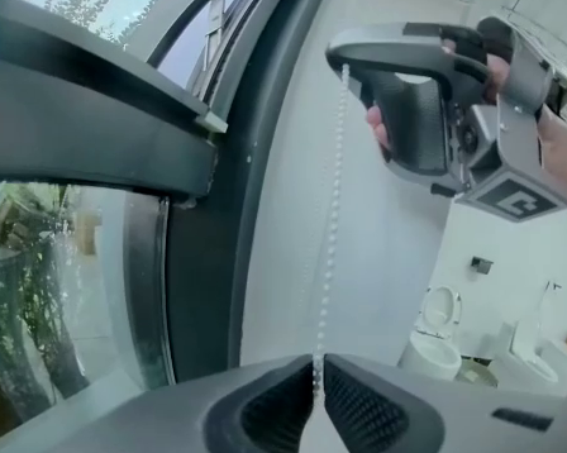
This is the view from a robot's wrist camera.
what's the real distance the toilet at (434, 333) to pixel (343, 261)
The segment joining the toilet at (434, 333) and pixel (343, 261) has a length of 160.1 cm.

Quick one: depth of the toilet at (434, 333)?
The depth of the toilet at (434, 333) is 105.9 cm.

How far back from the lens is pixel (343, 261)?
Along the camera's viewing axis, pixel (343, 261) is 21.8 cm out.

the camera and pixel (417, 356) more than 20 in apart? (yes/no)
Yes

